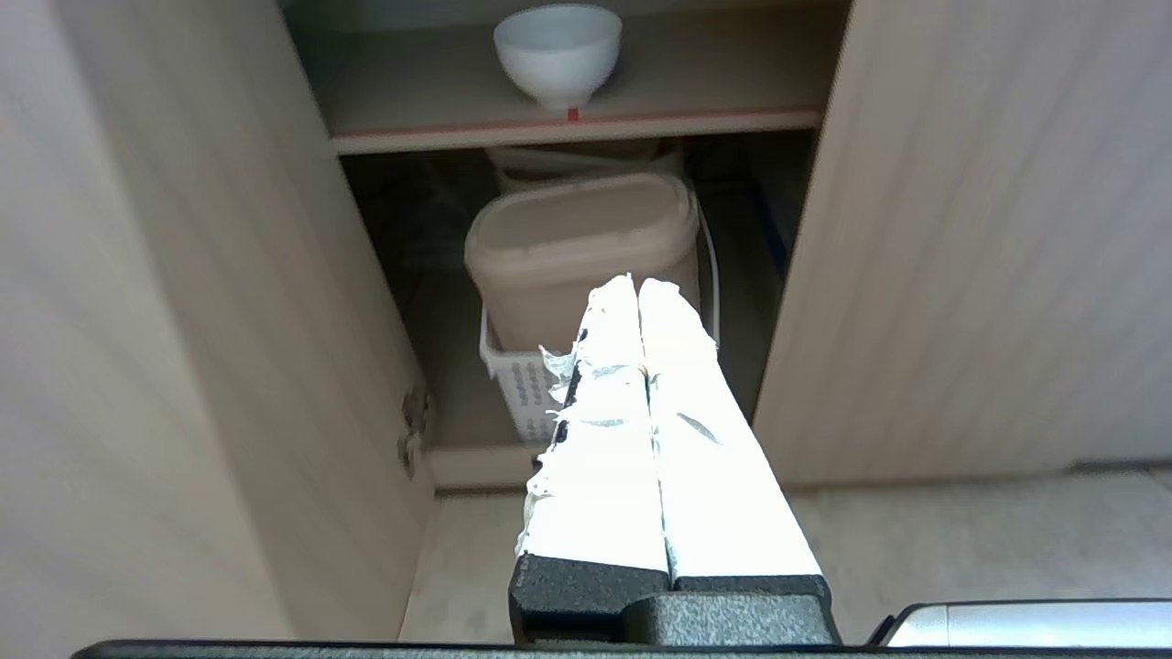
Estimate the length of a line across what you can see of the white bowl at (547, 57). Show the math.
Actual span ~ 10.3 cm
Endpoints: (498, 57), (617, 57)
Apparent span = 617 - 498 = 119 px
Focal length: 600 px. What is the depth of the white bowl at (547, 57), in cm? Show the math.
Distance from the camera = focal length * actual span / apparent span = 600 * 10.3 / 119 = 51.9 cm
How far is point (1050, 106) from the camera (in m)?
0.396
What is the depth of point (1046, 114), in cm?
40.1
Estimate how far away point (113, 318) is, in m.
0.311
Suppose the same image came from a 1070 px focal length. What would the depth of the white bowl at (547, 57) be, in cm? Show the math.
Distance from the camera = focal length * actual span / apparent span = 1070 * 10.3 / 119 = 92.6 cm
